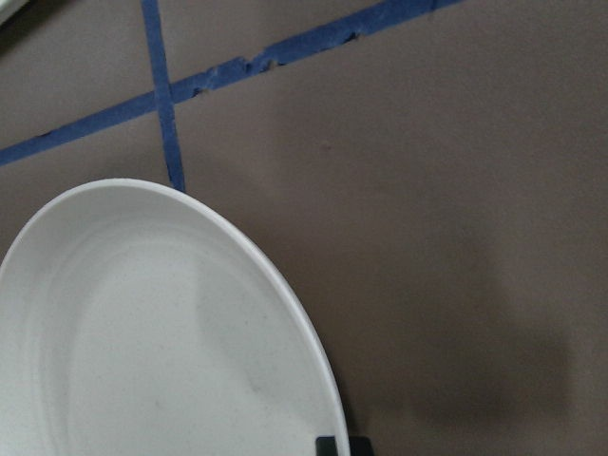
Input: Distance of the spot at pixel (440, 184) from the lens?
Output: 15.5 centimeters
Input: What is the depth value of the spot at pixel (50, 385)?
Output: 24.4 centimeters
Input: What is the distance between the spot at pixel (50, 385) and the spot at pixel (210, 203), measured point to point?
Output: 14.5 centimeters
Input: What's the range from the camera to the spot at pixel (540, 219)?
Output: 14.2 centimeters
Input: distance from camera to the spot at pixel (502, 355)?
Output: 15.0 centimeters
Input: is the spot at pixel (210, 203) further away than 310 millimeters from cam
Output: no
